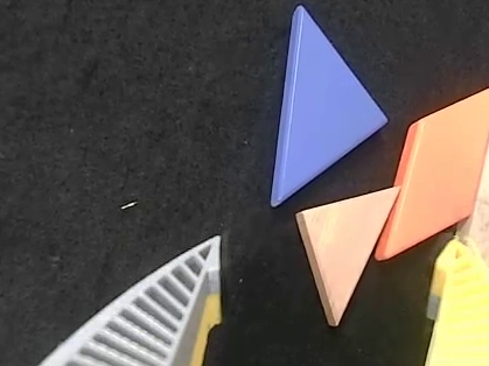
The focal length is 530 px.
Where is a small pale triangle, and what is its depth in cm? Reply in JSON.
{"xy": [342, 238], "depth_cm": 15.9}
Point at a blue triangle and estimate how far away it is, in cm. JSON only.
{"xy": [322, 108], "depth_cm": 16.5}
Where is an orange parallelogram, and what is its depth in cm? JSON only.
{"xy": [438, 174], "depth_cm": 16.9}
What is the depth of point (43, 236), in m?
0.15
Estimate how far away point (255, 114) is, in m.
0.17
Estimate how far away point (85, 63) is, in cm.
16.2
